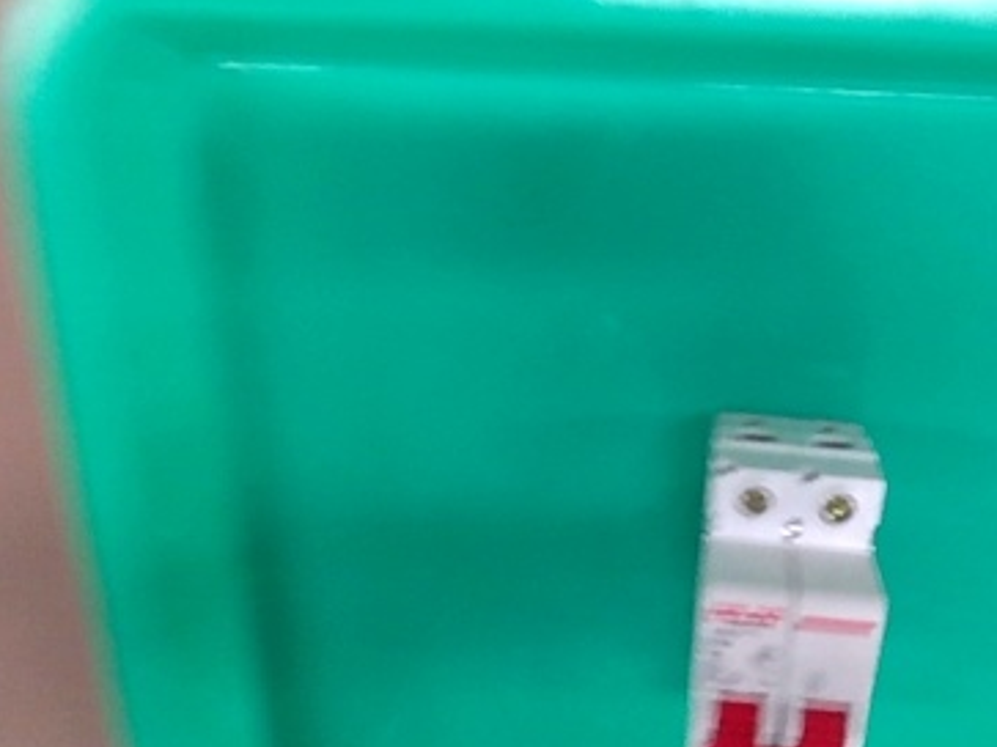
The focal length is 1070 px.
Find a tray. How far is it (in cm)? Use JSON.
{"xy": [322, 383], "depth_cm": 26.9}
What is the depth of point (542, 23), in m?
0.212
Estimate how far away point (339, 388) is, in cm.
26.9
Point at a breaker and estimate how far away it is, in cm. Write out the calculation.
Pixel: (789, 608)
Edge pixels: (696, 603), (885, 617)
Size in pixels = √((885 - 696)² + (617 - 603)²) = 190 px
Real size ≈ 3.8 cm
Depth = focal length × real size / size in pixels = 1070 × 3.8 / 190 = 21.4 cm
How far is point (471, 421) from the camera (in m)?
0.271
